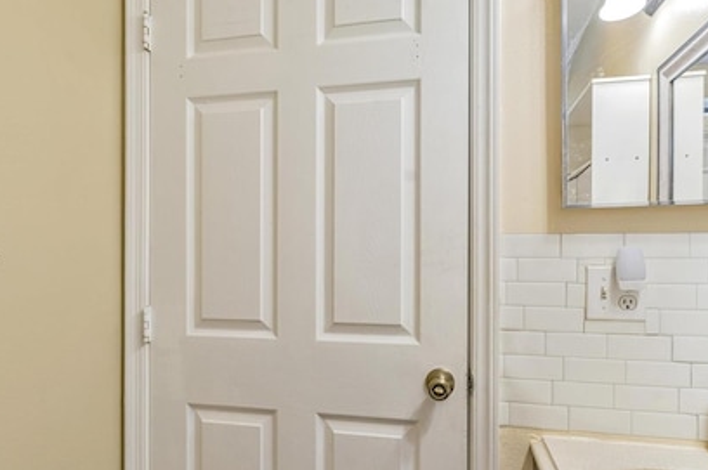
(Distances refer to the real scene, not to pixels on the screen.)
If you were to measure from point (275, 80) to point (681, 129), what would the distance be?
0.90m

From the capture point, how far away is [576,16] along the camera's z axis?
40.1 inches

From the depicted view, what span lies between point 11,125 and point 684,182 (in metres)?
1.37

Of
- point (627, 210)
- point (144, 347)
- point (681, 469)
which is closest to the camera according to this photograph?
point (681, 469)

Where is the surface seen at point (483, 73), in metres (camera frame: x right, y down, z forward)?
(0.29, -0.35, 1.04)

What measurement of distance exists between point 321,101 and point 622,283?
784 millimetres

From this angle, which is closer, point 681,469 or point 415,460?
point 681,469

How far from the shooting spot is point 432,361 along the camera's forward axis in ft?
3.38

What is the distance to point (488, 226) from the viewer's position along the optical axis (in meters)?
1.02

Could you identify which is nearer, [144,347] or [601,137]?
[601,137]

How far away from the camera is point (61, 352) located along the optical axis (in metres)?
1.05

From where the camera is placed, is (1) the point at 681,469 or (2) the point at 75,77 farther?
(2) the point at 75,77

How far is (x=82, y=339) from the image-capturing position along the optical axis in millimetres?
1103

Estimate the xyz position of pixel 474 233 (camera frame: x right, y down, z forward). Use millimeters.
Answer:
(270, -2, 1030)

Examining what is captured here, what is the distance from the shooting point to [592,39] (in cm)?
101

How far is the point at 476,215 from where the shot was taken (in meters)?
1.03

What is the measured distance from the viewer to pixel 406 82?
108cm

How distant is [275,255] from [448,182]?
447 mm

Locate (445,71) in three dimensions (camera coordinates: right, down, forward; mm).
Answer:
(206, -363, 1057)

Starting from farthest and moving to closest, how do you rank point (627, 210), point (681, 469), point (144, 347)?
1. point (144, 347)
2. point (627, 210)
3. point (681, 469)

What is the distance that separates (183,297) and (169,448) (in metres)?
0.39

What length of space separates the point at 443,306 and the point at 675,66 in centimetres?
70

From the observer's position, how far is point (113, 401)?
46.7 inches
